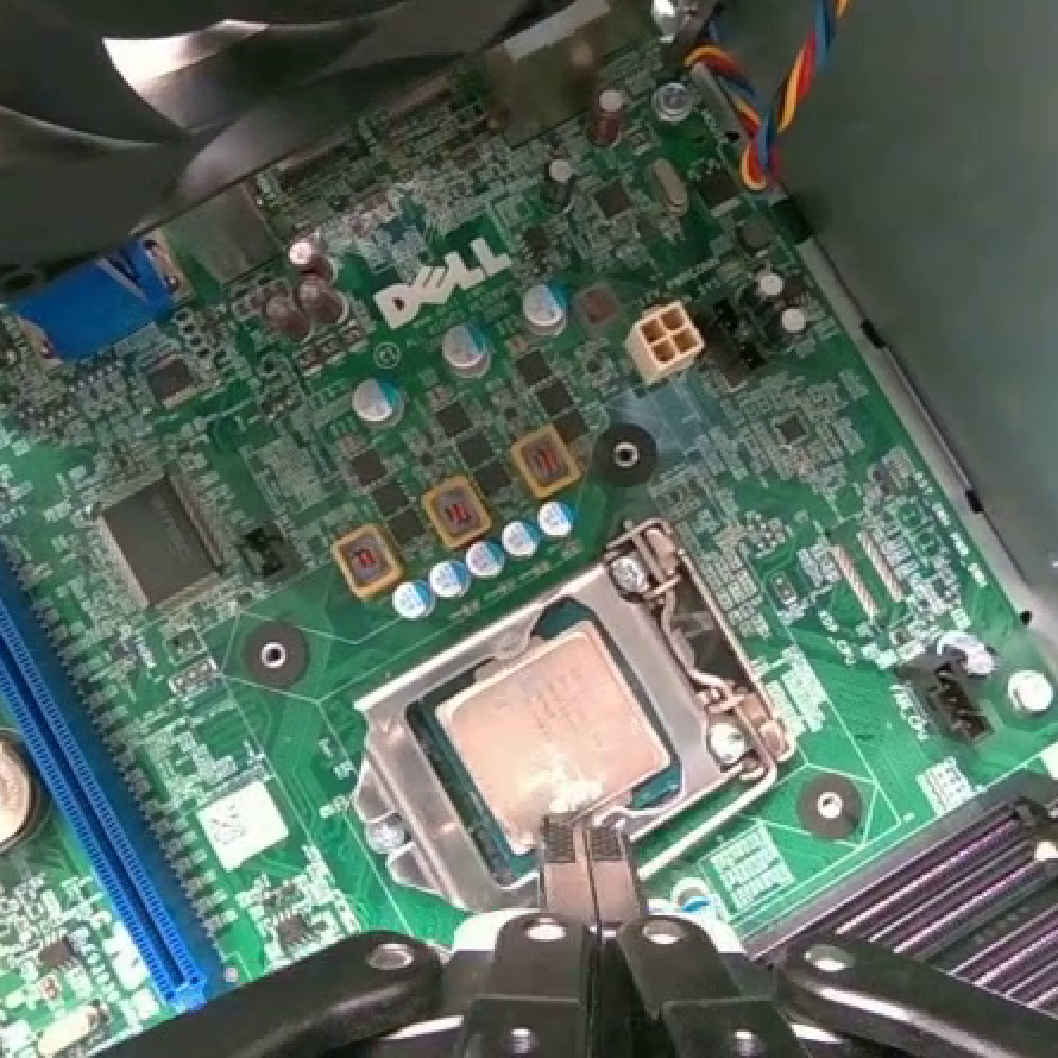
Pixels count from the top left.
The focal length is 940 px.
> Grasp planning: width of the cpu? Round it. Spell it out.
Three centimetres.
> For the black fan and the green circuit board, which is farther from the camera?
The green circuit board.
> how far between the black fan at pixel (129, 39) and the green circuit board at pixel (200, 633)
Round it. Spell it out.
Eleven centimetres.
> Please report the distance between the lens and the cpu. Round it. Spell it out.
Seventeen centimetres.
